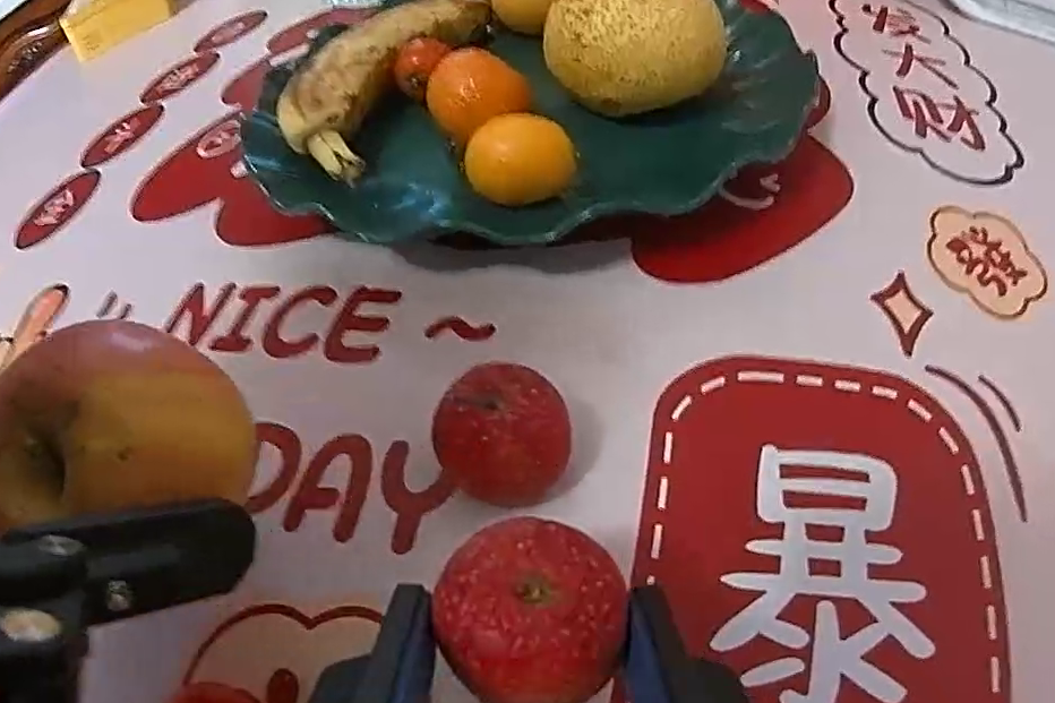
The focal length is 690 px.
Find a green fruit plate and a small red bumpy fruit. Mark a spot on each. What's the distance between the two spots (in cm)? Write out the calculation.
Green fruit plate: pixel (659, 163), depth ≈ 22.1 cm
Small red bumpy fruit: pixel (526, 607), depth ≈ 10.7 cm
Offset across the image ≈ 12.6 cm
Depth offset = 22.1 - 10.7 = 11.4 cm
Total distance = sqrt(offset across the image^2 + depth offset^2) = sqrt(12.6^2 + 11.4^2) = 17.0 cm
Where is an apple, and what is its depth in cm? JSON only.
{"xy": [112, 413], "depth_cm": 11.1}
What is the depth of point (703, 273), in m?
0.203
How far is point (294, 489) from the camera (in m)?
0.177
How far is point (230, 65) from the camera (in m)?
0.358
